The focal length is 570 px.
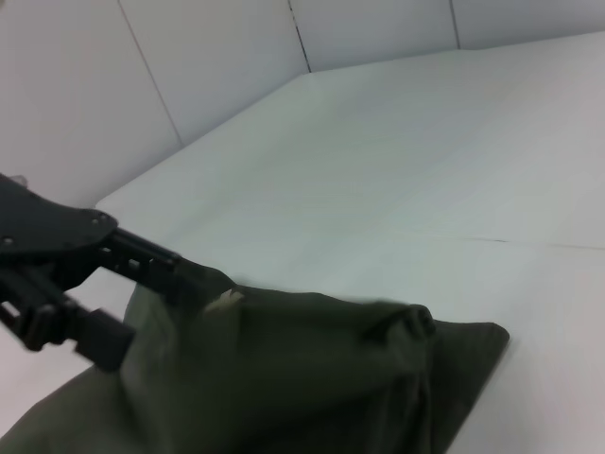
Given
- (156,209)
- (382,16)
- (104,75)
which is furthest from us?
(382,16)

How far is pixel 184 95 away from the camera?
1.09 meters

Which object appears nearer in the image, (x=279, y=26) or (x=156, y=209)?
(x=156, y=209)

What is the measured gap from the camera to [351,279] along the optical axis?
0.51 meters

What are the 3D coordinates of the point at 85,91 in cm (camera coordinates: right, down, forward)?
(-36.6, -22.6, 94.9)

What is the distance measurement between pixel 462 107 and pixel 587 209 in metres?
0.35

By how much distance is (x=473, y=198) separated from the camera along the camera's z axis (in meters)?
0.57

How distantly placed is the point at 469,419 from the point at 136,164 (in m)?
0.84

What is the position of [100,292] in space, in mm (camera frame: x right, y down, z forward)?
(-234, 72, 651)

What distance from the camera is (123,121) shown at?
1.00 metres

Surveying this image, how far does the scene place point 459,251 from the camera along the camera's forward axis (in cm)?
49.1

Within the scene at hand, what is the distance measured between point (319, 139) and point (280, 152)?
0.06m

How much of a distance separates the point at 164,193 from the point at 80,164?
177 millimetres

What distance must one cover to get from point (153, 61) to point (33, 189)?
1.019 feet

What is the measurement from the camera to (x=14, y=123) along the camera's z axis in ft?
2.88

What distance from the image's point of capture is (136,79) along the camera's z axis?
101.3 cm

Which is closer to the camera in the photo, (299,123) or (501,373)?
(501,373)

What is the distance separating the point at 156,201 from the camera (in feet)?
2.84

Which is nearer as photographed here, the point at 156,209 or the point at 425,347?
the point at 425,347

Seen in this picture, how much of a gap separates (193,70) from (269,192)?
46.1cm

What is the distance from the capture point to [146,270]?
0.39 m

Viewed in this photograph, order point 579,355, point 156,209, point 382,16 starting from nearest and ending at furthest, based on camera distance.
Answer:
1. point 579,355
2. point 156,209
3. point 382,16

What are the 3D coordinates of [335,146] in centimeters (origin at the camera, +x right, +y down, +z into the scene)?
(3.9, -12.0, 83.0)
